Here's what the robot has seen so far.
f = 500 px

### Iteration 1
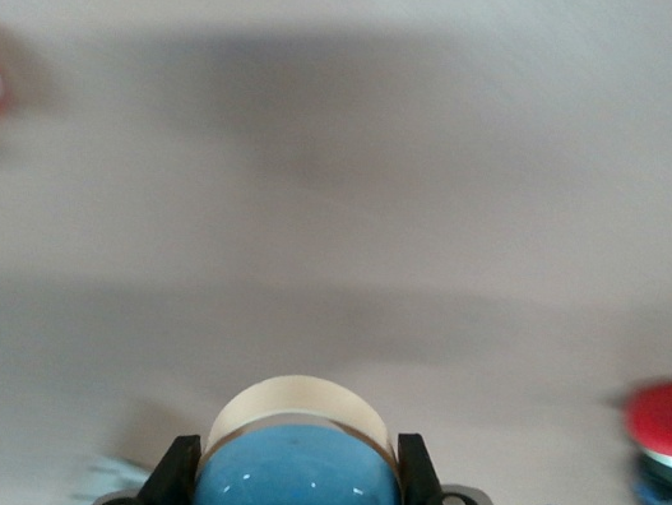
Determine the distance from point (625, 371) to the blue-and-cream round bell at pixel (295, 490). approximately 16.7 centimeters
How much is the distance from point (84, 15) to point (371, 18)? approximately 10.2 centimeters
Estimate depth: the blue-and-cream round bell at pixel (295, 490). approximately 11.3 centimeters
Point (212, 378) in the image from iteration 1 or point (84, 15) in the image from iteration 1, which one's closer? point (84, 15) in the image from iteration 1

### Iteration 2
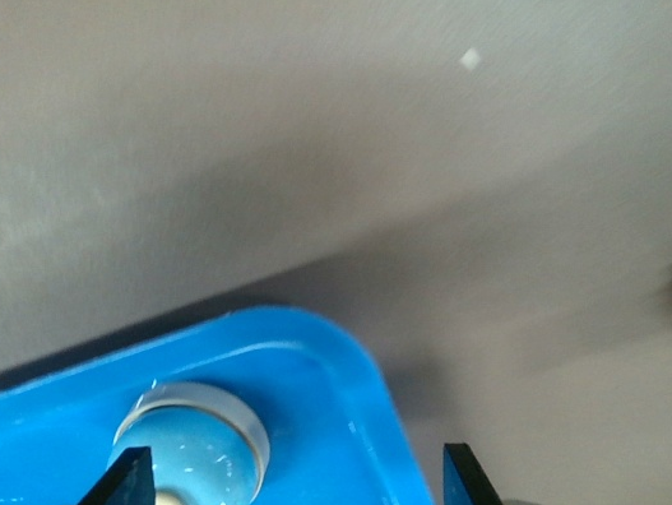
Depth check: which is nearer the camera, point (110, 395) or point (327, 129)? point (327, 129)
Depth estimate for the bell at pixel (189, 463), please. approximately 17.6 centimeters
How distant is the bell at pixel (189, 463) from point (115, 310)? approximately 6.8 centimeters
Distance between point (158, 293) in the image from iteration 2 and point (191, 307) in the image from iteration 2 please approximately 1.4 centimeters
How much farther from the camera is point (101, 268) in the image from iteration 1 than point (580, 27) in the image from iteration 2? 6.3 centimeters
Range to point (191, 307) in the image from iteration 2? approximately 19.4 centimeters
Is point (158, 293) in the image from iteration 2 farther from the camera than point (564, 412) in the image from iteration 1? no
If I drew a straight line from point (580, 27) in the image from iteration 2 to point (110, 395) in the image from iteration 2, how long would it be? approximately 22.4 centimeters
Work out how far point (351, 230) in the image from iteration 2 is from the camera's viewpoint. approximately 18.0 centimeters
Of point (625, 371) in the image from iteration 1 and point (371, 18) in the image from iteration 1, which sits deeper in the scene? point (625, 371) in the image from iteration 1
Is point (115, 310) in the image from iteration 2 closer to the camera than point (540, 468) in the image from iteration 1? yes
